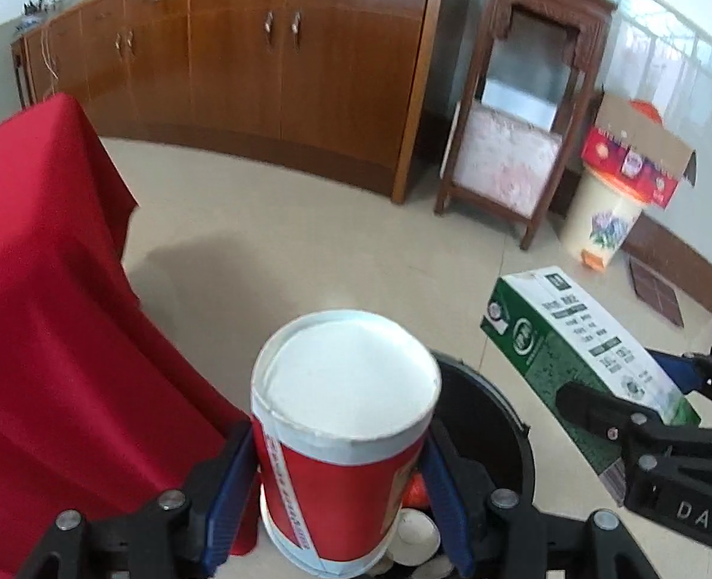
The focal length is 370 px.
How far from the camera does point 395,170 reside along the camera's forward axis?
98.3cm

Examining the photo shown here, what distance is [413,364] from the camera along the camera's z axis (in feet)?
0.330

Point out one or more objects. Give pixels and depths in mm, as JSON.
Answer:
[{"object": "red paper tub", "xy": [340, 437], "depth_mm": 77}, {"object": "carved wooden stand", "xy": [519, 109], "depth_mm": 892}, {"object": "cream pedal bin", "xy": [605, 222], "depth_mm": 896}, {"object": "milk carton", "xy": [578, 347], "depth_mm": 142}, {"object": "black round bin", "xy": [519, 437], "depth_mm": 303}]

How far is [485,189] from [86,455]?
1.024 meters

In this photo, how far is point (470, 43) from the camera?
0.992 metres

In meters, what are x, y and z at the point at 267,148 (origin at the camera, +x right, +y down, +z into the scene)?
(-0.279, -0.466, 1.098)

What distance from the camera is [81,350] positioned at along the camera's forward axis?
137 mm

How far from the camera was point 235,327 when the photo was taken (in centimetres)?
65.2

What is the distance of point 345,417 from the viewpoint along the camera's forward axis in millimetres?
83

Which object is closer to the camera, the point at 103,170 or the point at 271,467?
the point at 271,467

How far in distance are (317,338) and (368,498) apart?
48mm

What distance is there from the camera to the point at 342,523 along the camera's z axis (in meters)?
0.090

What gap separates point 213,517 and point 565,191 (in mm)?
1435

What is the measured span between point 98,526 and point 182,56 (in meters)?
1.351

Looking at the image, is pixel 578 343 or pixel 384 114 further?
pixel 384 114

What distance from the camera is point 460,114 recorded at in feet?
2.732

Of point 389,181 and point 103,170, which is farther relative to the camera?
point 389,181

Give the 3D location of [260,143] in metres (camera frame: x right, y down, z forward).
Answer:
(-0.303, -0.484, 1.093)
